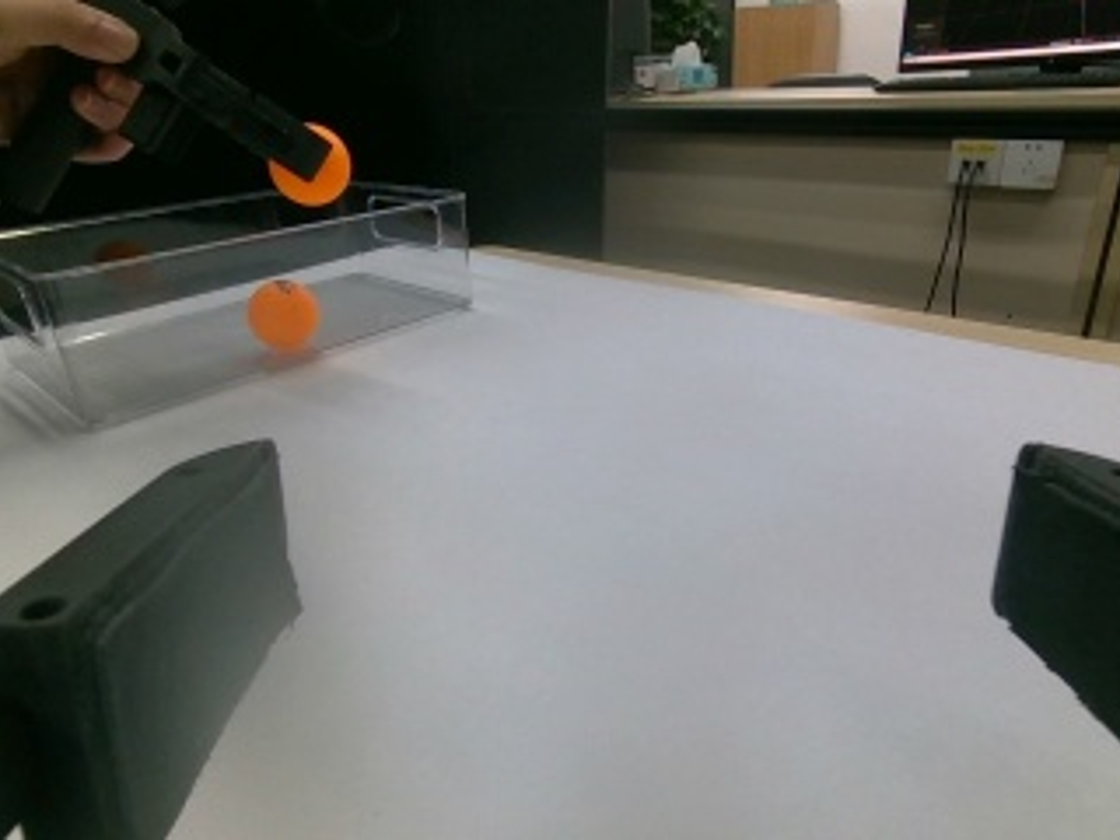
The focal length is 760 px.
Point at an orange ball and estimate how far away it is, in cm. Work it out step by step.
Position in the image: (285, 309)
Edges: (250, 315), (320, 315)
Size in the image = 320 − 250 = 70 px
True size ≈ 3.8 cm
Distance = focal length × true size ÷ size in the image = 760 × 3.8 ÷ 70 = 41.3 cm
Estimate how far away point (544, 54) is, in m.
1.10
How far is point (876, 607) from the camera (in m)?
0.23
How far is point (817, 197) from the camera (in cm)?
160.4
